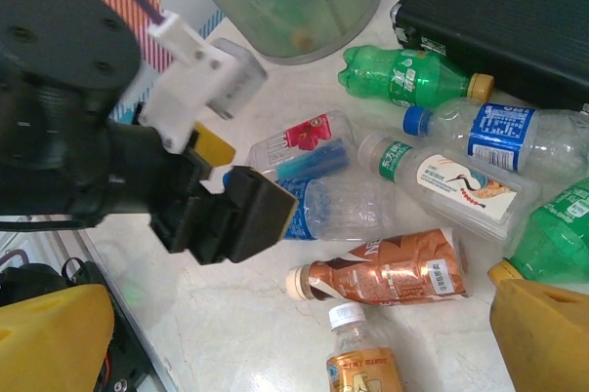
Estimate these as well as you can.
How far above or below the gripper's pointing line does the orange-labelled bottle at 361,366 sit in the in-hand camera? down: 7.7 in
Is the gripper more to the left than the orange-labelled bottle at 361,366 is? yes
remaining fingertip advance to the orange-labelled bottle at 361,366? 4.8 in
